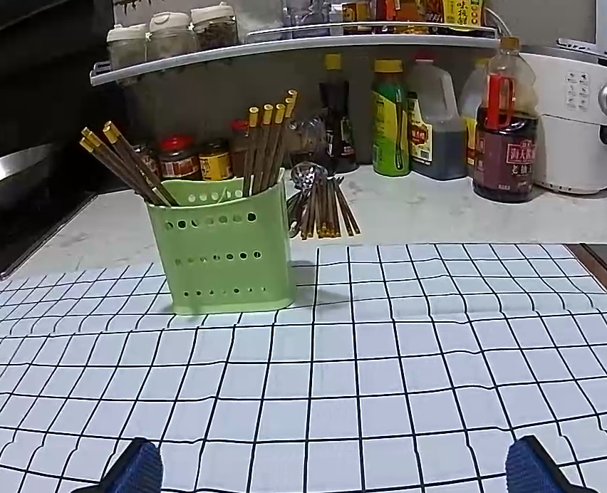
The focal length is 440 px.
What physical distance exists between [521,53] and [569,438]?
0.70m

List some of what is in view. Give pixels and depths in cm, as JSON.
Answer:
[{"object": "metal spoon", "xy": [305, 175], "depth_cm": 84.6}]

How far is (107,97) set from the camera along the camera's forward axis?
2.937 ft

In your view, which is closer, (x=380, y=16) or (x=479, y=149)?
(x=479, y=149)

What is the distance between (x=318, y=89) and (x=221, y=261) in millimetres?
580

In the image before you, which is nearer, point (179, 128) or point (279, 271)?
point (279, 271)

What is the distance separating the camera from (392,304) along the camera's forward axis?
45.4cm

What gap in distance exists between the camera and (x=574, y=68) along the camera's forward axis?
63.8 cm

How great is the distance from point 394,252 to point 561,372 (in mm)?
281

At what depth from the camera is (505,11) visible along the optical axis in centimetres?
79.4

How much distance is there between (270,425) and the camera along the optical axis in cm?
31.8

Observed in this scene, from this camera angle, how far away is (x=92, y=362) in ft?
1.35

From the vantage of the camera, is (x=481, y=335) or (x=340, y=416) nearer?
(x=340, y=416)

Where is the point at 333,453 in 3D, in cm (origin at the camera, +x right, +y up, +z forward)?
(2.1, -14.7, 28.8)

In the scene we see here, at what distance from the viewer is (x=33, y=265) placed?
68.2cm

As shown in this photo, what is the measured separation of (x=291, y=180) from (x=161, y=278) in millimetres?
414

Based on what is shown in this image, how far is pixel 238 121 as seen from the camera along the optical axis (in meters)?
0.90

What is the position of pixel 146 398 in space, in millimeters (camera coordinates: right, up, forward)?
(-143, -131, 359)
